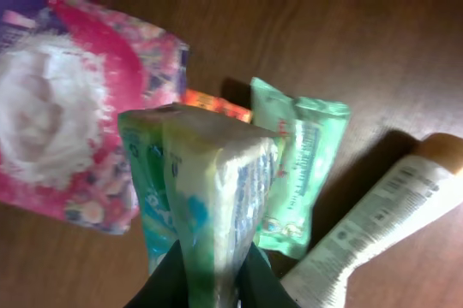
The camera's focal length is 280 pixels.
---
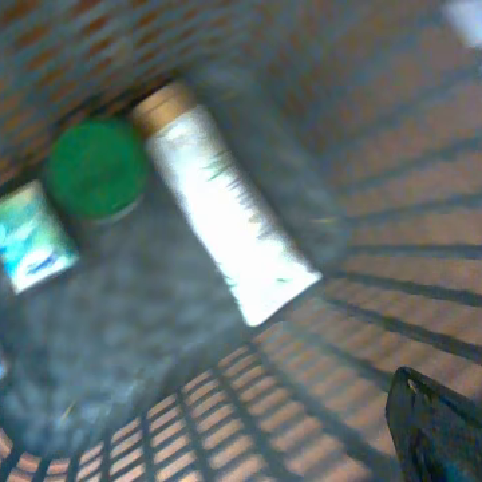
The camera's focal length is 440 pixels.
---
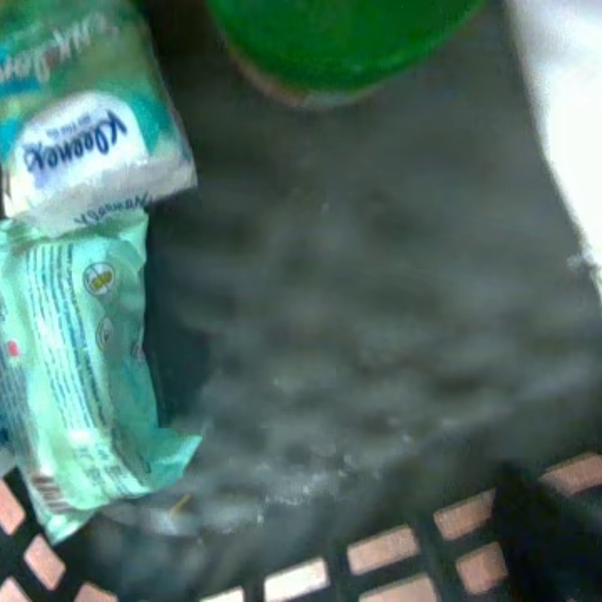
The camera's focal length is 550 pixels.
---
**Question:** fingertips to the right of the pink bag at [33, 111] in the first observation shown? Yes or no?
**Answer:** Yes

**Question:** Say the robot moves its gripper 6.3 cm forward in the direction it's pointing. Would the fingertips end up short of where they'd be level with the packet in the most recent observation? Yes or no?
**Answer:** Yes

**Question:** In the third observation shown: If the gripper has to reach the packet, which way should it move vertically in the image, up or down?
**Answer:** Up

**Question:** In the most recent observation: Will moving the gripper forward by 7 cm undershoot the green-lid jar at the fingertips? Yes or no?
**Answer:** No

